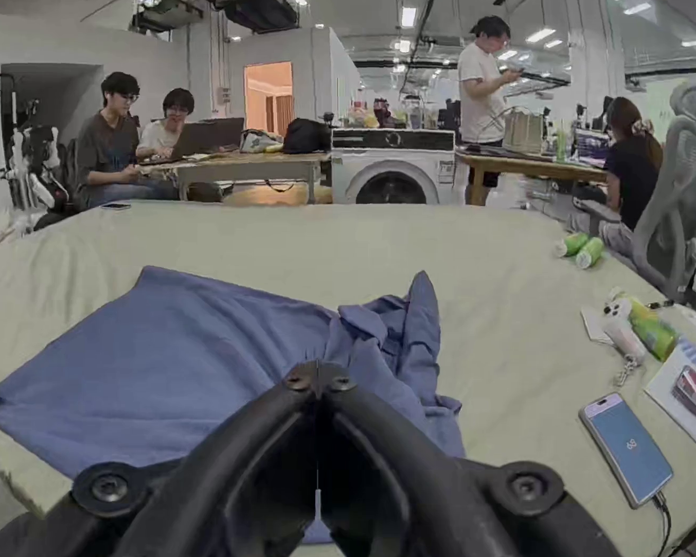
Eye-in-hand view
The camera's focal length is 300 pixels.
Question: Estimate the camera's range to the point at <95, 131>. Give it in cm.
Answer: 116.3 cm or so.

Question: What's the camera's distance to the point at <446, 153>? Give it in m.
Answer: Roughly 1.261 m.

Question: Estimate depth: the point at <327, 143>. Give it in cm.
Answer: Approximately 131.1 cm.

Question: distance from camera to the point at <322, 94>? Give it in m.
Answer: I'd estimate 5.364 m.

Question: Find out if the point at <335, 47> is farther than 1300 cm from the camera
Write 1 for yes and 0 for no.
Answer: 0

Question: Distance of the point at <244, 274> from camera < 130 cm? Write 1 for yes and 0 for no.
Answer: 1

